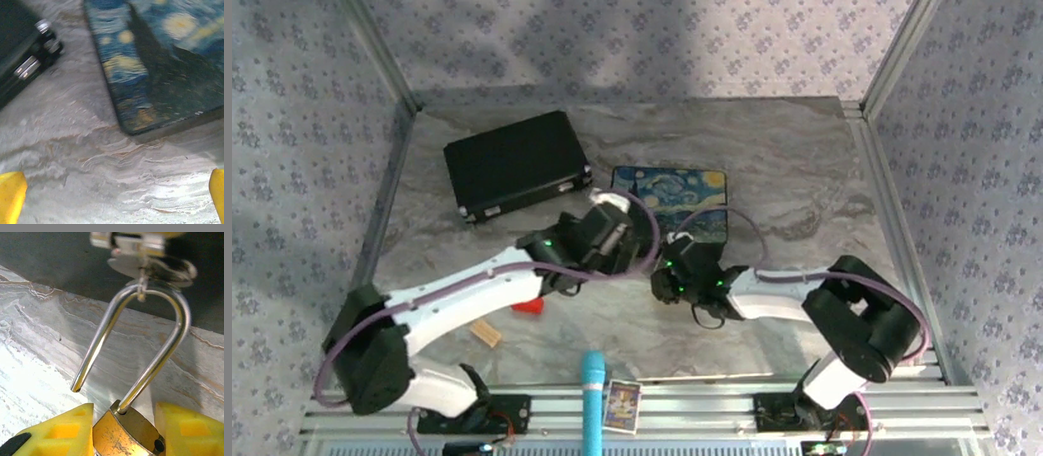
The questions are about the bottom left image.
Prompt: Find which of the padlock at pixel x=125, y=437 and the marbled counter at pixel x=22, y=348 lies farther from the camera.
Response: Between the marbled counter at pixel x=22, y=348 and the padlock at pixel x=125, y=437, the one that lies farther from the camera is the marbled counter.

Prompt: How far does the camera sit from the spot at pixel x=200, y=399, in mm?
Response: The distance from the camera to the spot at pixel x=200, y=399 is 87 mm.

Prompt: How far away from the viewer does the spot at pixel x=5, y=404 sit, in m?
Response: The spot at pixel x=5, y=404 appears at a camera distance of 0.13 m.

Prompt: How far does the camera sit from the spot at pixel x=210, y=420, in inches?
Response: The depth of the spot at pixel x=210, y=420 is 3 in.

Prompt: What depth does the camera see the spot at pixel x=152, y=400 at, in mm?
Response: From the lens, the spot at pixel x=152, y=400 is about 96 mm away.

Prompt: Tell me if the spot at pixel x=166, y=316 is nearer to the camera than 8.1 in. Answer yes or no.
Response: yes

